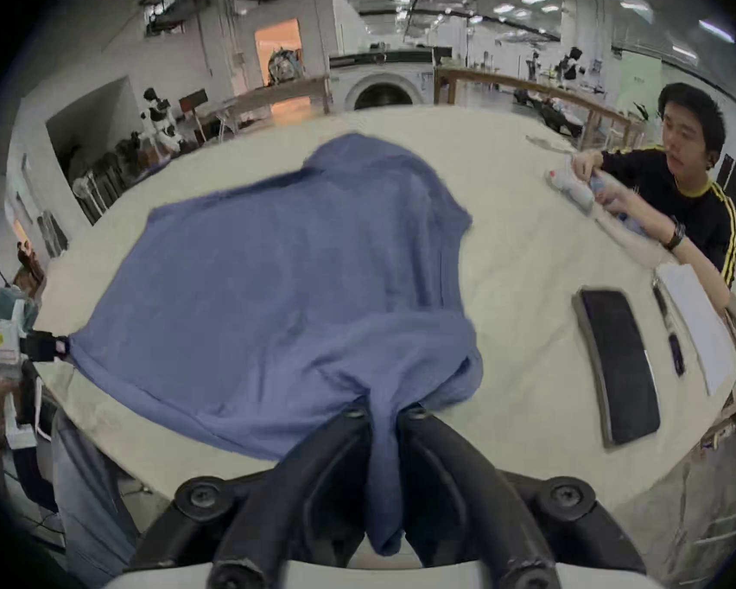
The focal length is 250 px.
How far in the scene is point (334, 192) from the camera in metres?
0.353

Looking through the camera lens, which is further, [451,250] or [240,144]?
[240,144]

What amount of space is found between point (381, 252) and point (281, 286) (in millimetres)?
114

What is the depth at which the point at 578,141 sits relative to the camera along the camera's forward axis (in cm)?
230.7

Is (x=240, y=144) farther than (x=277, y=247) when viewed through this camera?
Yes

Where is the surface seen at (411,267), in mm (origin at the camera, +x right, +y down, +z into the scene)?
(44, -27, 245)

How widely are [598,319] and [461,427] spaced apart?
0.561 feet

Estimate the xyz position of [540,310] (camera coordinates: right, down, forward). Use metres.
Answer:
(0.168, 0.016, 0.200)

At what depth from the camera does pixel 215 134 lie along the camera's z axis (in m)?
3.861

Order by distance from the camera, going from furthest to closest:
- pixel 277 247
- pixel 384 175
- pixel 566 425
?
pixel 384 175, pixel 277 247, pixel 566 425

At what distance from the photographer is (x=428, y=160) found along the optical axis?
16.29 inches

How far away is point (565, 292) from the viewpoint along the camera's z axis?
20.4cm

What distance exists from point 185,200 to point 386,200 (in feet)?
1.716

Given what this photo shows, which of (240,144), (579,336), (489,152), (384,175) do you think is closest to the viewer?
(579,336)

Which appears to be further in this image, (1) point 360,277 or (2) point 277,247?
(2) point 277,247

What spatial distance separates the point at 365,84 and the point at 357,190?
1225 mm

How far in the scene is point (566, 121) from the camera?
217.4 centimetres

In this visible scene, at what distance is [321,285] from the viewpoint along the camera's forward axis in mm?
252

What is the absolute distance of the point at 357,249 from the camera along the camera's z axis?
274 mm

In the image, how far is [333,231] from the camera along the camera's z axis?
0.981ft

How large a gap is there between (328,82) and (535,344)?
163.4 cm

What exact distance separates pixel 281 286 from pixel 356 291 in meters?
0.083

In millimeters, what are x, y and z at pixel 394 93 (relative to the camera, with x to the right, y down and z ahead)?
(134, -1147, 1086)
